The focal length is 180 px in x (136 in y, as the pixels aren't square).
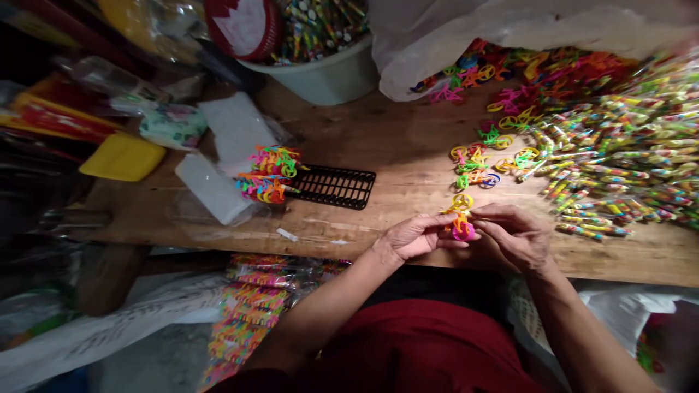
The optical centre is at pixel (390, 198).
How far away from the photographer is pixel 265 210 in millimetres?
393

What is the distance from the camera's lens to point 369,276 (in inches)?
9.53

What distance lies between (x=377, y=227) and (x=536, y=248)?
23.9 cm

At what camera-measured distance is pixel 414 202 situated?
339mm

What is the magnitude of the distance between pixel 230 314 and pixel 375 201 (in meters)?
0.867

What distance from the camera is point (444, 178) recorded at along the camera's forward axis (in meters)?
0.340

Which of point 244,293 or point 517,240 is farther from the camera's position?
point 244,293

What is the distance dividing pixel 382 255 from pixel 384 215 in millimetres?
117

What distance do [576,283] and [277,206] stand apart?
629 mm

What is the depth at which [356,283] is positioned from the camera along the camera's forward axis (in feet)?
0.779

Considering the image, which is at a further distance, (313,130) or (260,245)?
(313,130)

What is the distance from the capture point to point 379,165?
0.367 metres

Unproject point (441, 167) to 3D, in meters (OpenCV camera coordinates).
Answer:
(0.101, -0.080, 0.346)

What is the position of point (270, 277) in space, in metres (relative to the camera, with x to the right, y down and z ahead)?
(-0.442, 0.389, 0.652)

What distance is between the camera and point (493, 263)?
29.6cm

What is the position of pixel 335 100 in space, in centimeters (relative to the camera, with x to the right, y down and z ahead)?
(-12.9, -30.4, 41.4)

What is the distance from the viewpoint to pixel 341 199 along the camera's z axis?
36.6 cm

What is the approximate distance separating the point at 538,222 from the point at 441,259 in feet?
0.542

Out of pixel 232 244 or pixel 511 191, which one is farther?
pixel 232 244

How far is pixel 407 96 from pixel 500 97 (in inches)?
7.31

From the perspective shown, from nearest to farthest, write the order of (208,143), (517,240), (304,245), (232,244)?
1. (517,240)
2. (304,245)
3. (232,244)
4. (208,143)

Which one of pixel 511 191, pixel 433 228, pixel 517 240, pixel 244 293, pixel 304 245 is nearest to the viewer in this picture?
pixel 517 240

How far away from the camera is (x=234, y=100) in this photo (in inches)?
18.08
